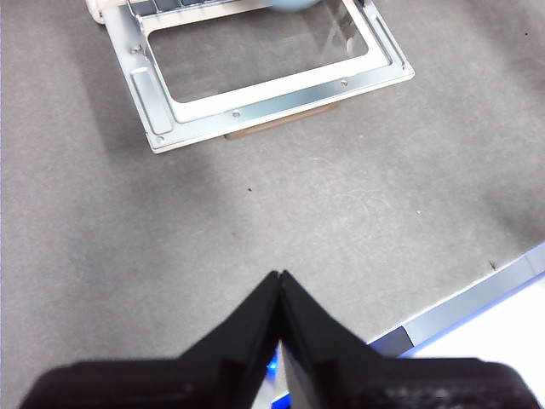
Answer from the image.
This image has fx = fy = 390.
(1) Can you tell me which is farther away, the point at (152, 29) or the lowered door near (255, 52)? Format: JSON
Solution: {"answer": "lowered door near (255, 52)"}
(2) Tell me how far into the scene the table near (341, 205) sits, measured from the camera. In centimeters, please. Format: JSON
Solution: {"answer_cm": 40.7}
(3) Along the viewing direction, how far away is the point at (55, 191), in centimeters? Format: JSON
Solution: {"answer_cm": 35.9}
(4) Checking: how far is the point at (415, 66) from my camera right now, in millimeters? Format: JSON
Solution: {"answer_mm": 486}
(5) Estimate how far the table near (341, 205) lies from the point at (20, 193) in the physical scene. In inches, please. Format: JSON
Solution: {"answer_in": 12.1}
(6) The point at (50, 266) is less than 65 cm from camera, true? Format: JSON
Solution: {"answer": true}
